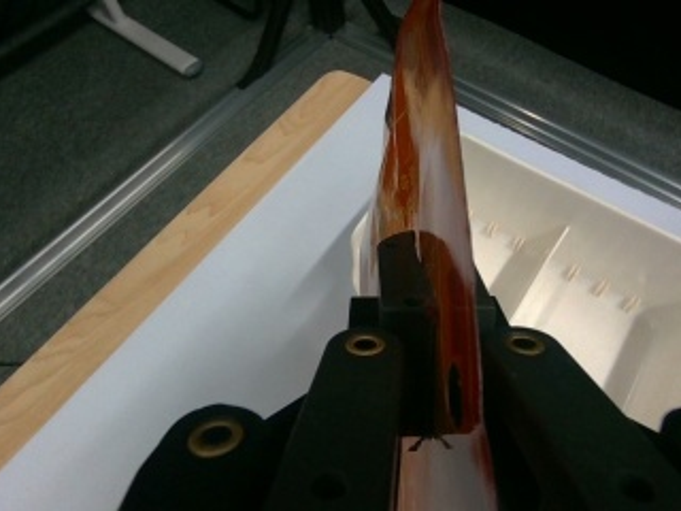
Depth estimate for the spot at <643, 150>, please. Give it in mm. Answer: approximately 1183 millimetres
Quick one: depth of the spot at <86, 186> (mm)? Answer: approximately 1265 millimetres
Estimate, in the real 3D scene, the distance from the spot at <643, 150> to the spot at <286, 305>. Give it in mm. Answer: approximately 1217 millimetres
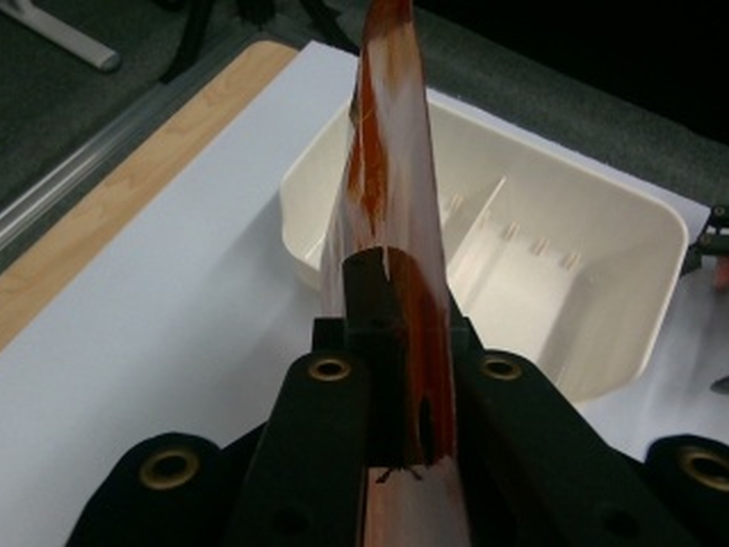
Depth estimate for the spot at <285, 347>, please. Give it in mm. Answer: approximately 357 millimetres
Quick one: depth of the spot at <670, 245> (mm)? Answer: approximately 319 millimetres
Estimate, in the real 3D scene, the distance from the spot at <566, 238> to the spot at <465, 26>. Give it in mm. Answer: approximately 1126 millimetres
